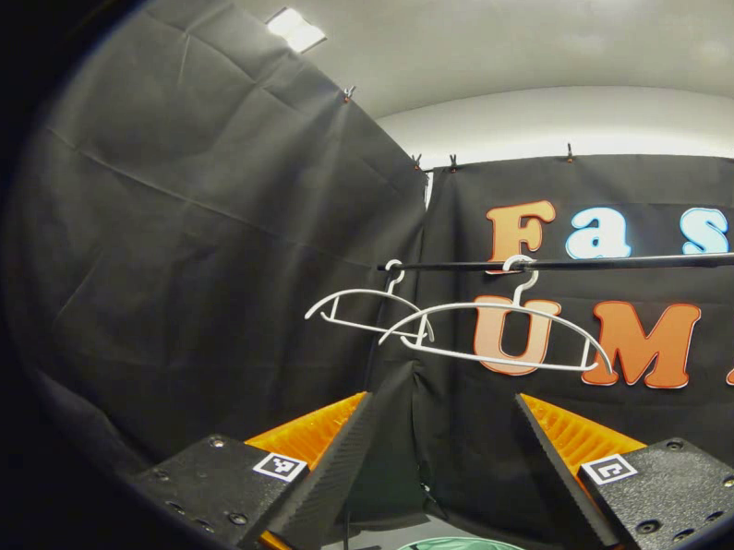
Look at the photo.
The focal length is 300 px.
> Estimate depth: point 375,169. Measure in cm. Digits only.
107.1
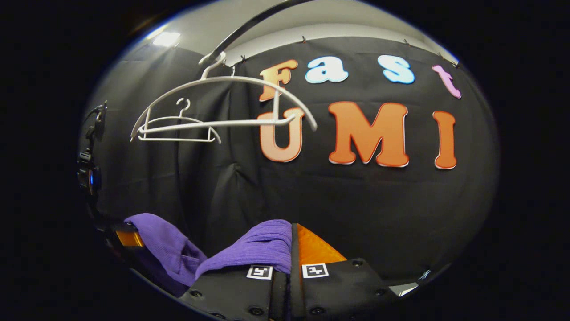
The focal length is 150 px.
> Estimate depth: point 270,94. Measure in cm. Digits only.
82.6
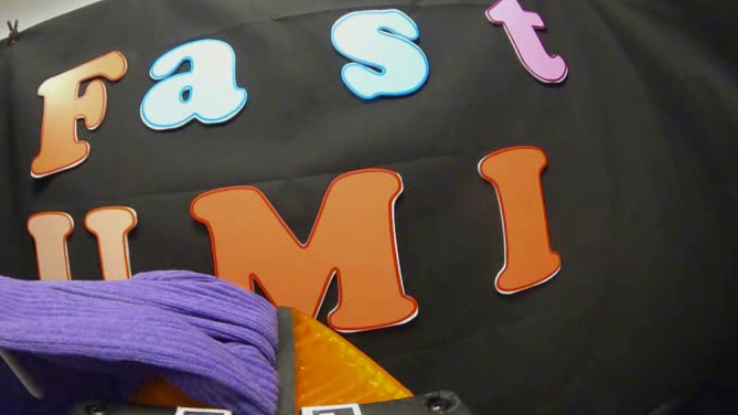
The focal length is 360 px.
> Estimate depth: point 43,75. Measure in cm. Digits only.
62.1
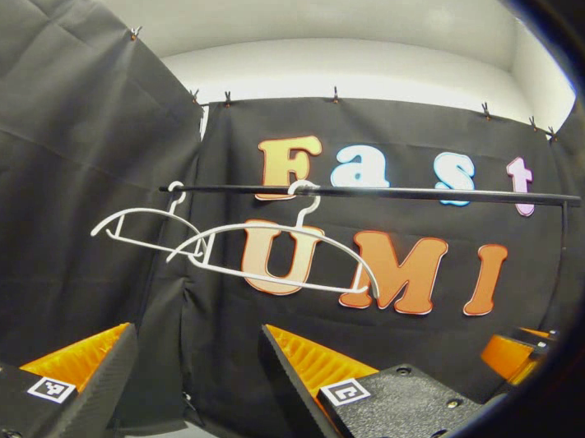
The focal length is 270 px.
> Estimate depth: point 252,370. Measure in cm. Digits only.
89.5
